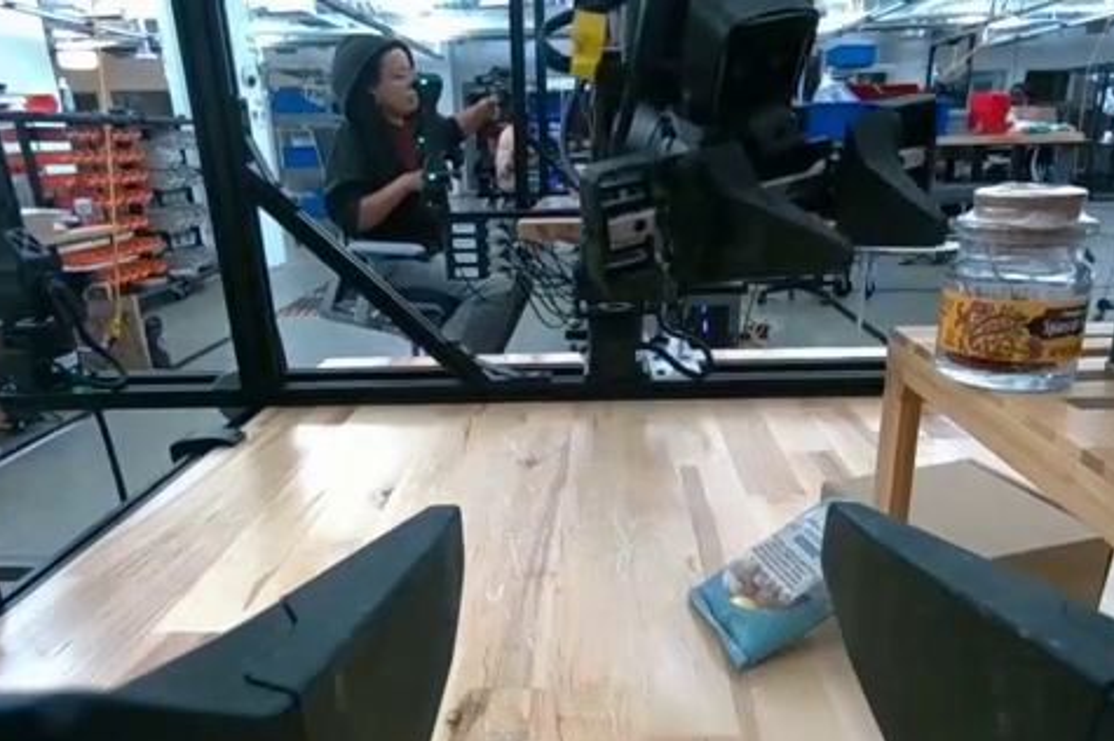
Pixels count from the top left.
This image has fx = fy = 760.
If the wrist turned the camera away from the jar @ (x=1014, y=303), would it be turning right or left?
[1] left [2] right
1
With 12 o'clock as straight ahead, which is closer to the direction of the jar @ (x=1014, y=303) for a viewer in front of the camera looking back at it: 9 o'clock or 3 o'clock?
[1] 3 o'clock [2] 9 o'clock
2
